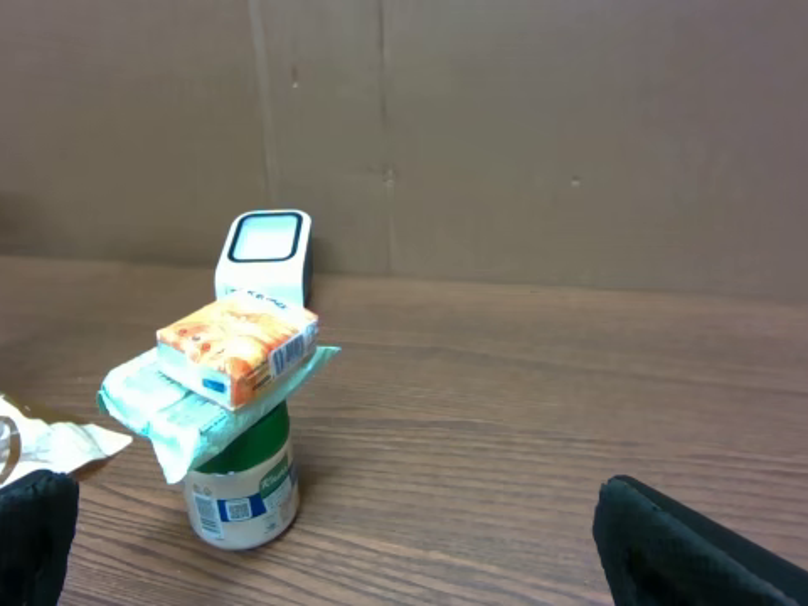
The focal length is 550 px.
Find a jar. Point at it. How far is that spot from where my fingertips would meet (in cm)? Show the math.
Where the fingertips would meet: at (335, 501), depth ≈ 9.5 cm
Jar: at (243, 485), depth ≈ 29.0 cm
Ahead = object depth - fingertip depth = 29.0 - 9.5 = 19.5 cm
Right of the fingertips ≈ -5.0 cm
Down from the fingertips ≈ 6.3 cm
Total distance = √(ahead² + right² + down²) = √(19.5² + (-5.0)² + 6.3²) = 21.1 cm
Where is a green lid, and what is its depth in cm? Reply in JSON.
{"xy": [261, 440], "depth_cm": 28.9}
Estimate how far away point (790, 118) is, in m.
0.467
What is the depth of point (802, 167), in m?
0.478
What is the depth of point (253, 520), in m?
0.302
